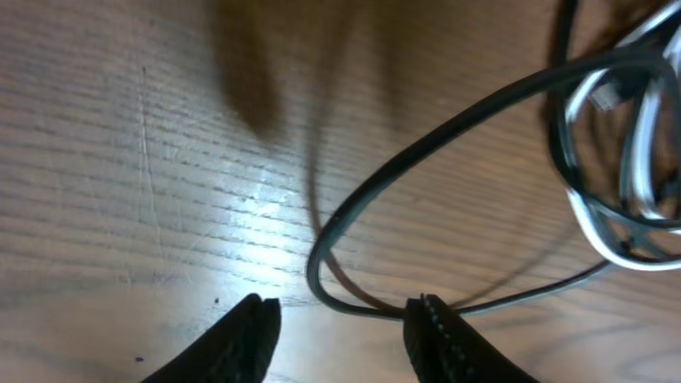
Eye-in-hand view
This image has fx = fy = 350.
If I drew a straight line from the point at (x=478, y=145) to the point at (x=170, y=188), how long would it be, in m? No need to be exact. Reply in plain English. Close to 0.12 m.
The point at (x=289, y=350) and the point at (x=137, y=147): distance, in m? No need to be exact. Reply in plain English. About 0.12 m apart.
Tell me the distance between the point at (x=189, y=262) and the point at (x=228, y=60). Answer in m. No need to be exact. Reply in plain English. Close to 0.08 m.
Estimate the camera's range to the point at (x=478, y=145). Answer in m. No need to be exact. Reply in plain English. It's about 0.14 m away.
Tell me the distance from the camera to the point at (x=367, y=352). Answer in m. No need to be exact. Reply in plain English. Maybe 0.19 m.
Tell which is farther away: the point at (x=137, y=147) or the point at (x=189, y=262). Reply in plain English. The point at (x=189, y=262) sits farther back.
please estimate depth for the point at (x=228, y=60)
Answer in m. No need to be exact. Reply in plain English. Roughly 0.11 m from the viewpoint.
